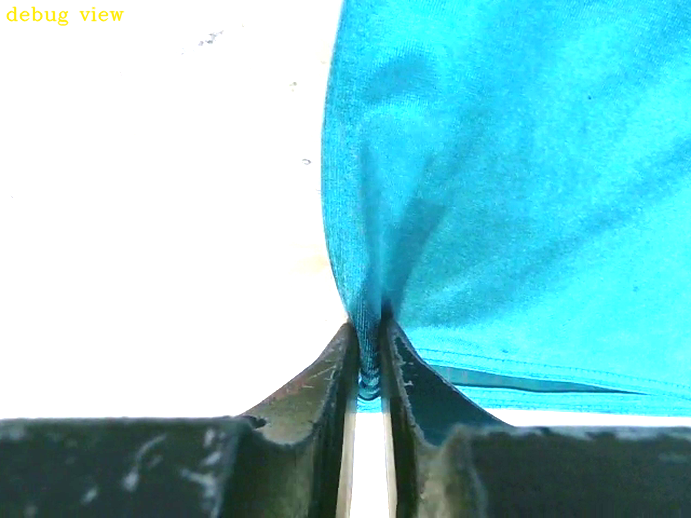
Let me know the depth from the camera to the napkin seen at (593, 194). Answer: Around 13 cm
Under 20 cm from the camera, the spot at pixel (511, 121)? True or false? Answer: True
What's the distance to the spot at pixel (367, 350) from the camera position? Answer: Around 13 cm
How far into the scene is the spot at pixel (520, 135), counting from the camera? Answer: Around 12 cm
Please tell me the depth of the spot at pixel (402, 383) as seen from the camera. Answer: Around 9 cm
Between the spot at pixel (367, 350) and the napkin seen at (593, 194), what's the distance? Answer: Around 8 cm
